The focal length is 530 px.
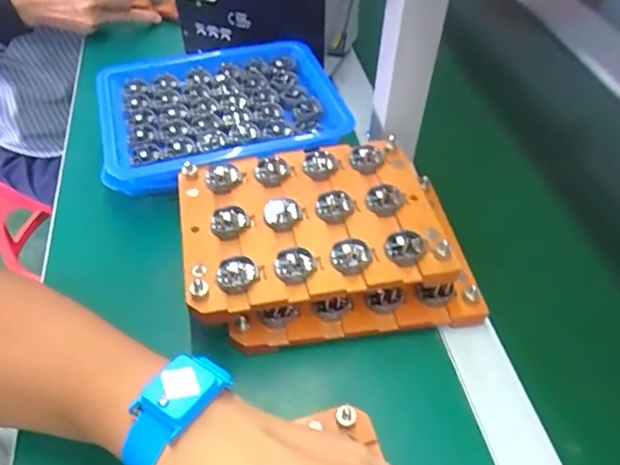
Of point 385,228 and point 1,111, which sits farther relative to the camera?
point 1,111

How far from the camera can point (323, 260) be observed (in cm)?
36.9

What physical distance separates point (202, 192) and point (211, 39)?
0.992ft

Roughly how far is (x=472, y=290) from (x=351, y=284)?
0.318 feet

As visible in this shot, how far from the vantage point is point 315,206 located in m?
0.40

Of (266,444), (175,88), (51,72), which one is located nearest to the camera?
(266,444)

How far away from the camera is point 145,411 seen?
0.24m

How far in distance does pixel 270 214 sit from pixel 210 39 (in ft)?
1.12

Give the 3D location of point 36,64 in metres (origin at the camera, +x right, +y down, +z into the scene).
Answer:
(-0.412, -0.254, 0.793)

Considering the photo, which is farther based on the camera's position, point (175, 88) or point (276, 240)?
point (175, 88)

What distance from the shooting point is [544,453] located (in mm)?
341

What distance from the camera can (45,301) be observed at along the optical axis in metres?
0.32

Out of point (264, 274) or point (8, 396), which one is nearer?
point (8, 396)

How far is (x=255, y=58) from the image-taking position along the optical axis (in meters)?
0.58

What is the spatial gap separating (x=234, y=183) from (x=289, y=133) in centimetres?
9.6

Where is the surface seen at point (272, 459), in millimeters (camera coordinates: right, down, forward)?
(-17, 104, 241)

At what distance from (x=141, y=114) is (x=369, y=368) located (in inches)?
12.59

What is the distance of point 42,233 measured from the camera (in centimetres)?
105.9

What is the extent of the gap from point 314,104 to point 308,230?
179 millimetres

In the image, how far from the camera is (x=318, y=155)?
437mm

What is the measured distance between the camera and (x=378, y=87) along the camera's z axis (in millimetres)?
593

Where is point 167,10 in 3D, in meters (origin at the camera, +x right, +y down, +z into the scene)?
(-0.204, -0.318, 0.753)

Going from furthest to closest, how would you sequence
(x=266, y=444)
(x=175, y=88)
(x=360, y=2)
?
(x=360, y=2) → (x=175, y=88) → (x=266, y=444)
